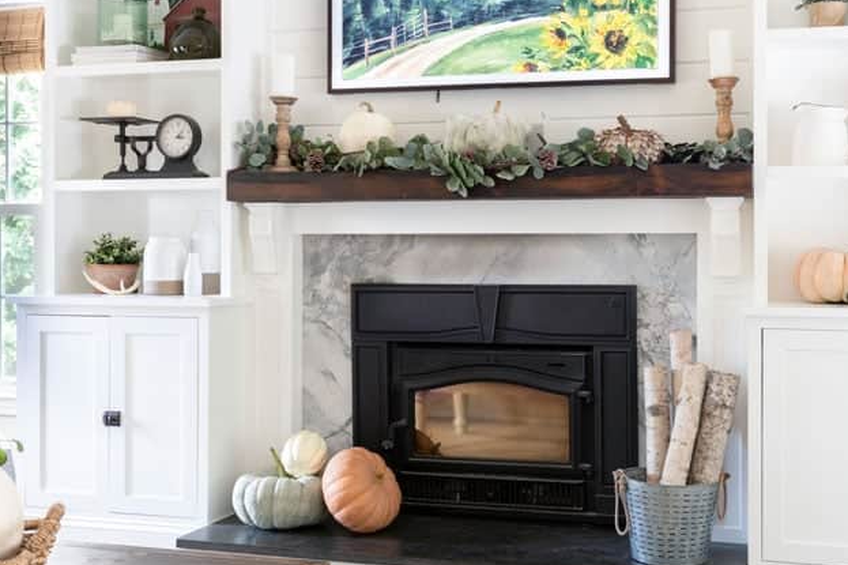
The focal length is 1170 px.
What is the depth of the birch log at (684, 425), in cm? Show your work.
Edge pixels: (696, 363), (673, 486)
Physical span ~ 38.0 cm
Span in pixels = sqrt((696 - 673)**2 + (486 - 363)**2) = 125 px
Distance from the camera = focal length * physical span / span in pixels = 1170 * 38.0 / 125 = 355.7 cm
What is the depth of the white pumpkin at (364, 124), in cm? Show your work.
Edge pixels: (341, 151), (383, 114)
Physical span ~ 19.3 cm
Span in pixels = sqrt((383 - 341)**2 + (151 - 114)**2) = 56 px
Distance from the camera = focal length * physical span / span in pixels = 1170 * 19.3 / 56 = 403.2 cm
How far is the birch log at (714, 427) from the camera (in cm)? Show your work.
Edge pixels: (725, 372), (704, 484)
Physical span ~ 35.4 cm
Span in pixels = sqrt((725 - 704)**2 + (484 - 372)**2) = 114 px
Distance from the camera = focal length * physical span / span in pixels = 1170 * 35.4 / 114 = 363.3 cm
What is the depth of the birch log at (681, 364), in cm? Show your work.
Edge pixels: (675, 329), (675, 400)
Physical span ~ 22.5 cm
Span in pixels = 400 - 329 = 71 px
Distance from the camera = focal length * physical span / span in pixels = 1170 * 22.5 / 71 = 370.8 cm
